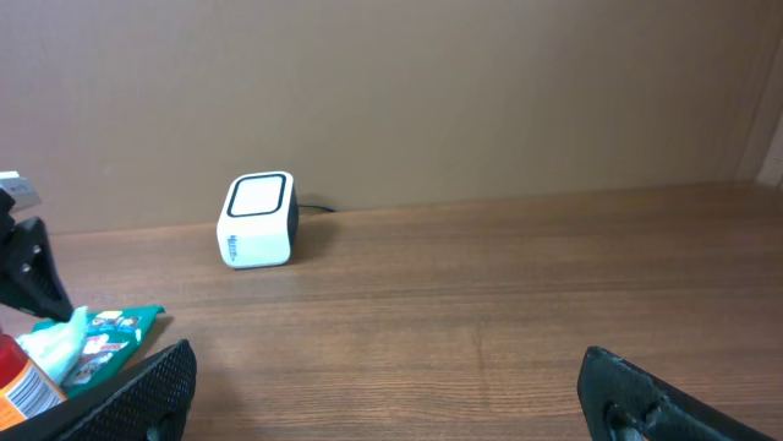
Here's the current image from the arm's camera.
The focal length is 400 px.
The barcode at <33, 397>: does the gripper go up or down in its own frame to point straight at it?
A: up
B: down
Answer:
B
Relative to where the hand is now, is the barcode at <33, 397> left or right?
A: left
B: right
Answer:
A
